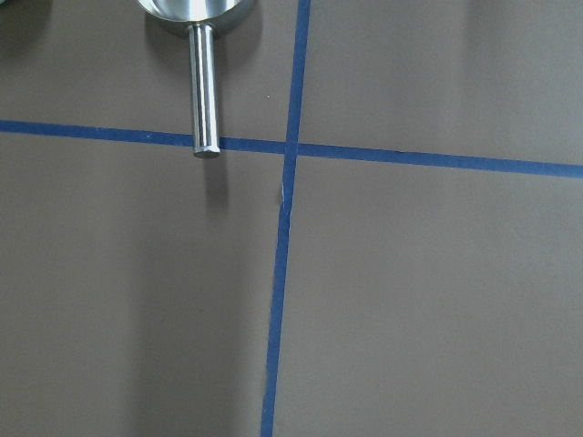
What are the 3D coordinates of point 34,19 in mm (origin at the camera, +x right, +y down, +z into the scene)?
(-216, -165, 350)

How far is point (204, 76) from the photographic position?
0.30 meters

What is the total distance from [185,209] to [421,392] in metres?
0.24

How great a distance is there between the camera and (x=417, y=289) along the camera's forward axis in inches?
13.41

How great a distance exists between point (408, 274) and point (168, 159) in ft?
0.71

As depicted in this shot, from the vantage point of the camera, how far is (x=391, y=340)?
0.34m

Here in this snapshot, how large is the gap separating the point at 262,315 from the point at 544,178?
253 mm

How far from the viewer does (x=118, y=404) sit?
34.5 centimetres

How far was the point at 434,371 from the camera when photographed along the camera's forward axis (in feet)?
1.11

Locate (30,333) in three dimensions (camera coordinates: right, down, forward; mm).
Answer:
(-217, 96, 347)

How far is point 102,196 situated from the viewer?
34.8 cm

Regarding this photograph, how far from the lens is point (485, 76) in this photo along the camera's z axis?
34.2cm

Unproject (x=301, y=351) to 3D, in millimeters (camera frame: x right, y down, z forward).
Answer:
(8, 110, 342)

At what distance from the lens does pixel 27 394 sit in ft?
1.14

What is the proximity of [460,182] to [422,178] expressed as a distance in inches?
1.22

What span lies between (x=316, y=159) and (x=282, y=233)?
66mm

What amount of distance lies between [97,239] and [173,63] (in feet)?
0.52

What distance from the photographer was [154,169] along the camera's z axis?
34.7 centimetres
